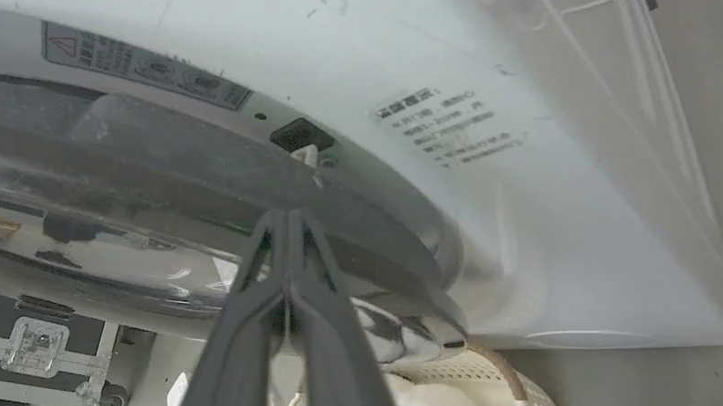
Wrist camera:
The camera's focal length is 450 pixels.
What's the distance from my viewpoint to the surface at (678, 42)? Give it in centimetres.
Answer:
From the look of it, the surface at (678, 42) is 61.0cm from the camera.
The surface at (699, 136) and the surface at (678, 42): distance? Give it in centimetres.
Answer:
The 3D distance between the surface at (699, 136) and the surface at (678, 42) comes to 13.6cm.
is the surface at (711, 97) further away than 100cm from cam
(yes/no)
Answer:
No.
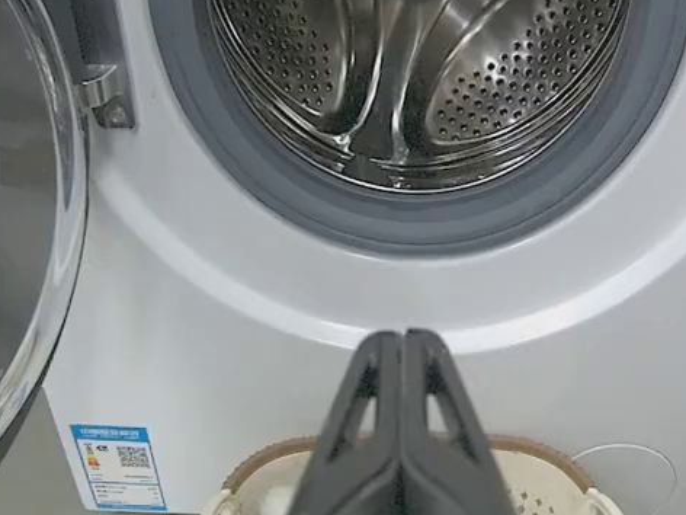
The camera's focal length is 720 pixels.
What's the distance from my viewpoint to the surface at (382, 182)? Give it in centimetres.
Answer:
From the look of it, the surface at (382, 182) is 54.1cm from the camera.
The surface at (605, 303) and the surface at (352, 34): distance? Give it in centimetres.
Answer:
The 3D distance between the surface at (605, 303) and the surface at (352, 34) comes to 44.9cm.
is the surface at (459, 13) further away than 110cm from cam
(yes/no)
Answer:
No.
